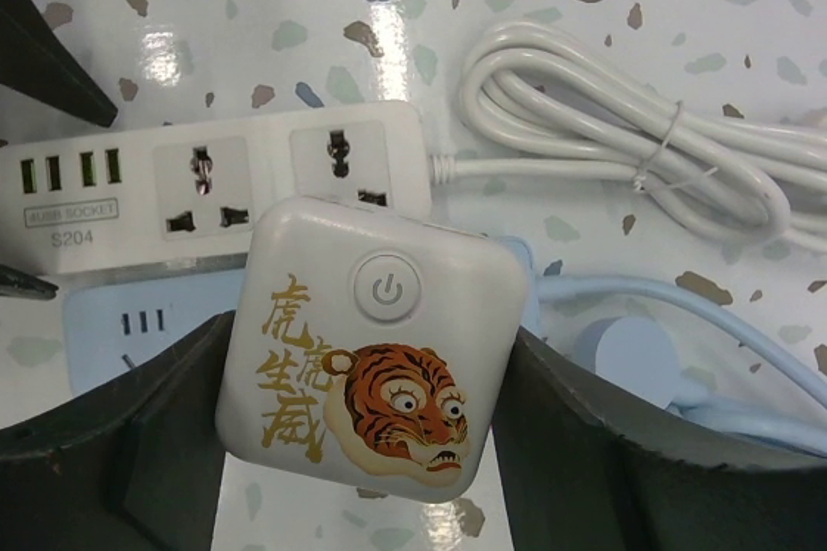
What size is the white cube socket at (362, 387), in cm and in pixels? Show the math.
Physical span ≈ 5.6 cm
Edge pixels: (341, 482), (401, 216)
Span in the image = √((401 - 341)² + (482 - 216)²) = 273 px
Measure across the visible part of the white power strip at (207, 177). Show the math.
Physical span ≈ 4.8 cm
Edge pixels: (202, 123), (216, 256)
Span in the image = √((216 - 202)² + (256 - 123)²) = 134 px
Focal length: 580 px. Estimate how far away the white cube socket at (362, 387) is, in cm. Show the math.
Distance from the camera = focal length · physical span / span in the image = 580 · 5.6 / 273 = 11.9 cm
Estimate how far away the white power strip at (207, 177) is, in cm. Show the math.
Distance from the camera = focal length · physical span / span in the image = 580 · 4.8 / 134 = 20.8 cm
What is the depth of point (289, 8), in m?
0.242
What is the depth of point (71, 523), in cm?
6.5
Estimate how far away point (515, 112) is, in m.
0.222
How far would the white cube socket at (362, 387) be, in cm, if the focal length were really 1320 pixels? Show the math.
Distance from the camera = focal length · physical span / span in the image = 1320 · 5.6 / 273 = 27.1 cm
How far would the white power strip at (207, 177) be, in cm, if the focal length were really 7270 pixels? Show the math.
Distance from the camera = focal length · physical span / span in the image = 7270 · 4.8 / 134 = 260.4 cm
